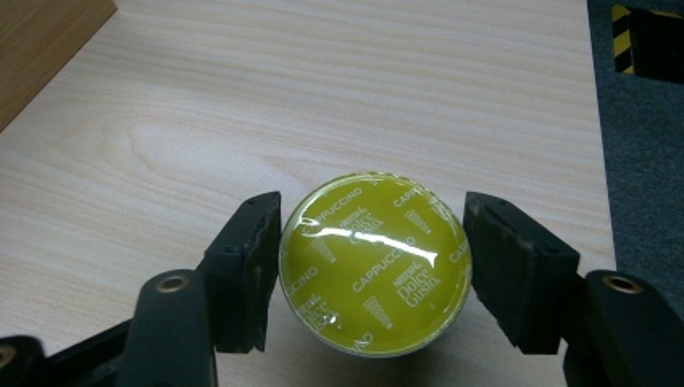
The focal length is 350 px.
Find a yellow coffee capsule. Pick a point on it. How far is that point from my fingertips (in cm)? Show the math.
Where the fingertips would meet: at (369, 213), depth ≈ 11.2 cm
Yellow coffee capsule: at (376, 250), depth ≈ 8.4 cm
Ahead = object depth - fingertip depth = 8.4 - 11.2 = -2.8 cm
Right of the fingertips ≈ 0.0 cm
Down from the fingertips ≈ 0.7 cm
Straight-line distance = sqrt(ahead^2 + right^2 + down^2) = sqrt((-2.8)^2 + 0.0^2 + 0.7^2) = 2.9 cm
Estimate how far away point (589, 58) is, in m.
0.187
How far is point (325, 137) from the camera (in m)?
0.162
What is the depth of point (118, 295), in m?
0.128
